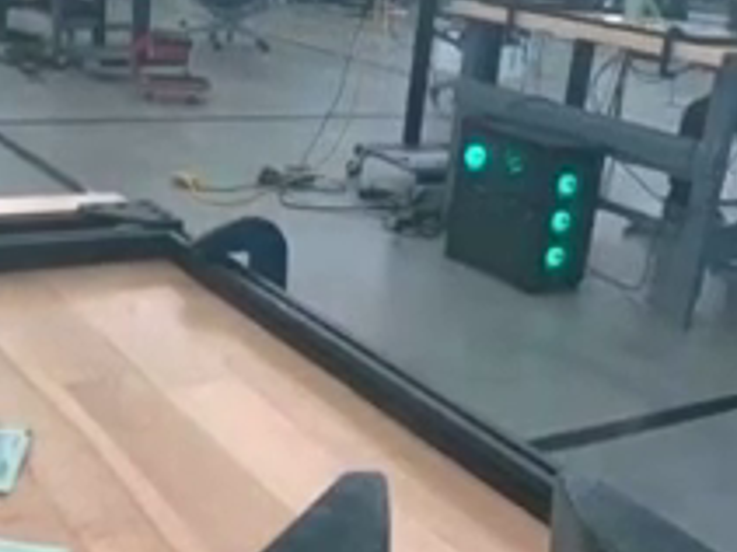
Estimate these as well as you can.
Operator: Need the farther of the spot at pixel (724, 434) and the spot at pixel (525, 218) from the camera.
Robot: The spot at pixel (525, 218).
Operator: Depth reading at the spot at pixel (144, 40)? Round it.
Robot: 4.7 m.
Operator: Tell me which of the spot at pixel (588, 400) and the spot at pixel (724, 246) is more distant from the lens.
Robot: The spot at pixel (724, 246).
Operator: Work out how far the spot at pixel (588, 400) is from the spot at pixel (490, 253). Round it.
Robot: 1.0 m.
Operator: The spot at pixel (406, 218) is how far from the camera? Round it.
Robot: 4.0 m.
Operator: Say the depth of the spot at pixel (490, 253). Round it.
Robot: 3.6 m.
